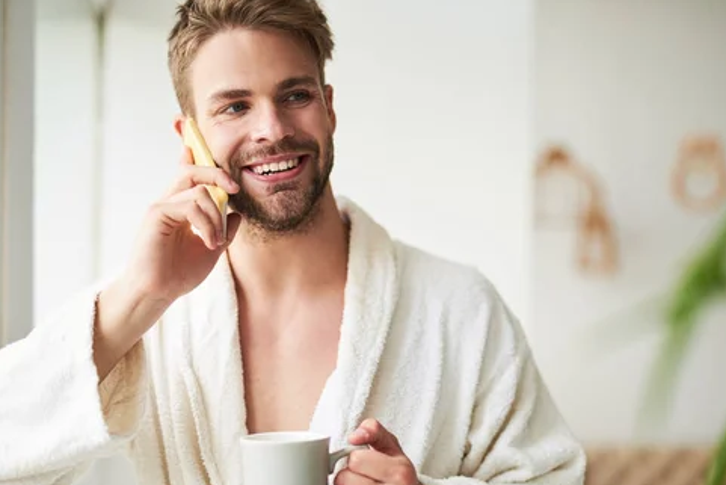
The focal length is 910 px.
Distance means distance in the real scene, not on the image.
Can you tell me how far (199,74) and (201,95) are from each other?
3 cm

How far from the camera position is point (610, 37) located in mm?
3492

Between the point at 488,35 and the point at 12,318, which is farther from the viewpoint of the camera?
the point at 488,35

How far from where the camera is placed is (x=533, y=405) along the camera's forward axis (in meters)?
1.18

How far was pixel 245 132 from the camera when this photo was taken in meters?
1.15

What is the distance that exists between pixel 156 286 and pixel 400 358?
34cm

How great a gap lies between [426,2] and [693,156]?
1.93m

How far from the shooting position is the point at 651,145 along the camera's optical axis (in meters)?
3.51

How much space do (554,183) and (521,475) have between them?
2.55 m

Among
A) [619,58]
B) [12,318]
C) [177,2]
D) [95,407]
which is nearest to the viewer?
[95,407]

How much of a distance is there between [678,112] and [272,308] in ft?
8.90

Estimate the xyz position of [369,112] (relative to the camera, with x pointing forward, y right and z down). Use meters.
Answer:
(1.92, 0.01, -0.27)

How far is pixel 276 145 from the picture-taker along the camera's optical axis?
1142mm

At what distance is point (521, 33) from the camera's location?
201 cm

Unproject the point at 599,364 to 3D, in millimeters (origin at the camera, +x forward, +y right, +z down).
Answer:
(3552, 930, 480)

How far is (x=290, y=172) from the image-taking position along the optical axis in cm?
116

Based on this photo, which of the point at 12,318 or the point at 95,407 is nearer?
the point at 95,407

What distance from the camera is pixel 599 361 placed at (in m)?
3.55

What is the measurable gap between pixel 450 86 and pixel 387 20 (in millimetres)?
204

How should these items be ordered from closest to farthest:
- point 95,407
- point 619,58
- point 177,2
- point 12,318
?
point 95,407 < point 12,318 < point 177,2 < point 619,58

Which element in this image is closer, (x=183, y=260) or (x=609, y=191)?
(x=183, y=260)

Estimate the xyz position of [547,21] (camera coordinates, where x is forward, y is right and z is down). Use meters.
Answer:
(3.54, 0.71, -0.85)

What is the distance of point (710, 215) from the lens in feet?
11.7
